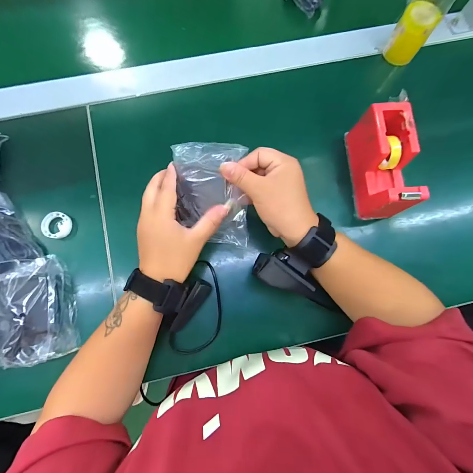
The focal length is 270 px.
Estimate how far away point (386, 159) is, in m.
0.324
